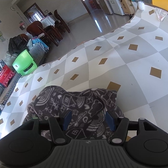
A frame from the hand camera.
Where along the depth axis is pixel (44, 79), counting from the camera? Reply in plain English. Seen from the camera, pixel (44, 79) lies at a depth of 0.710 meters.
Which has the lower depth value, the tablecloth at (132, 62) or the lime green plastic chair at (24, 63)? Reply in plain English. In the comparison between the tablecloth at (132, 62) and the lime green plastic chair at (24, 63), the closer to the camera is the tablecloth.
How far back from the lens is the dark grey fleece garment at (74, 102)? Reply in plain English. In this image, the depth of the dark grey fleece garment at (74, 102) is roughly 0.233 meters.
Where along the depth axis is pixel (55, 18), counting from the camera? Reply in plain English. Pixel (55, 18) has a depth from the camera of 2.119 meters.
How far does the camera sit from pixel (75, 65)? Reply in plain English. The camera sees pixel (75, 65) at a depth of 0.595 meters.
Could you estimate how far pixel (112, 123) is from the camera? Reply in plain English. The depth of pixel (112, 123) is 0.090 meters.
